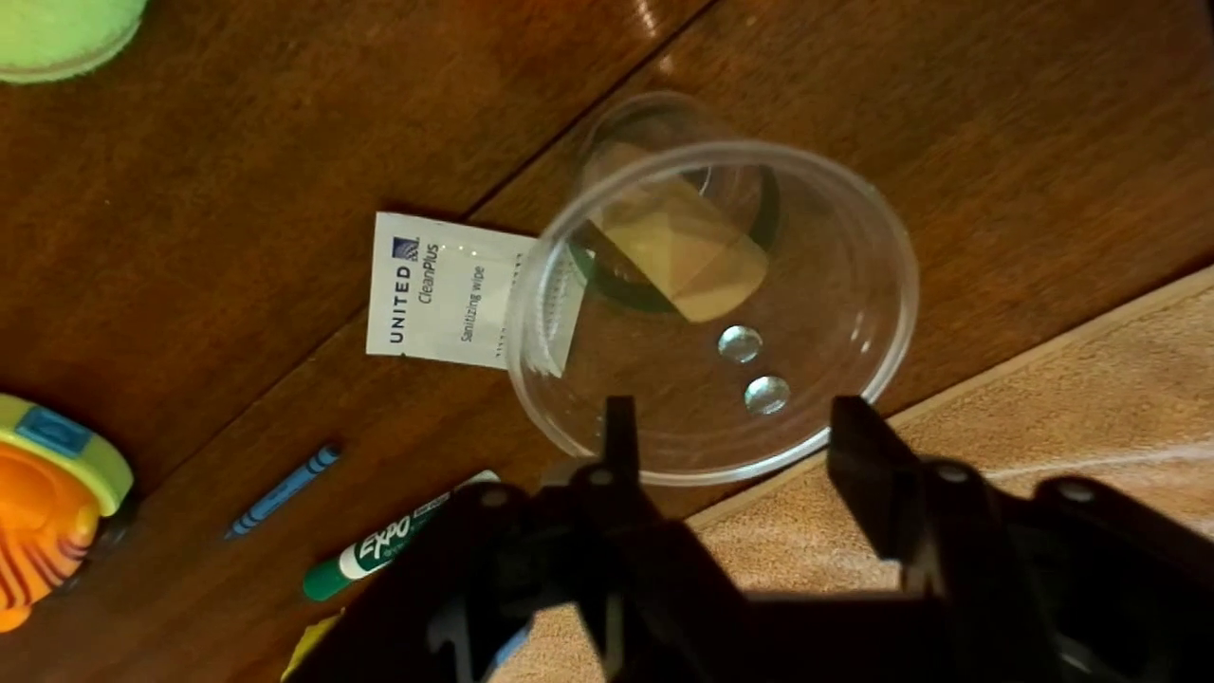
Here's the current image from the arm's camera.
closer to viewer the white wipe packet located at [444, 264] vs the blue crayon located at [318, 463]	The white wipe packet
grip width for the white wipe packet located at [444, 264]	5.2 cm
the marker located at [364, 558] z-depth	34.1 cm
